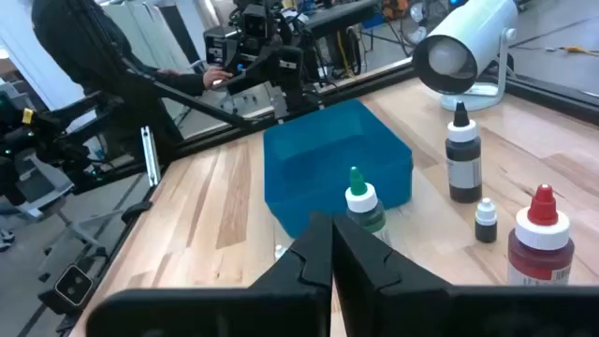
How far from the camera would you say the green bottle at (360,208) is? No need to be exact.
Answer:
Approximately 27 cm.
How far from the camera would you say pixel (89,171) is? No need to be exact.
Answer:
Approximately 80 cm.
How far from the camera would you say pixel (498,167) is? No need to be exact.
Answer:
Approximately 39 cm.
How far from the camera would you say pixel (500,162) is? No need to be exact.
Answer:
Approximately 39 cm.
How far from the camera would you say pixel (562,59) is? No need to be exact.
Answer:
Approximately 250 cm.
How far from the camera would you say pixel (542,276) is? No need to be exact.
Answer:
Approximately 20 cm.
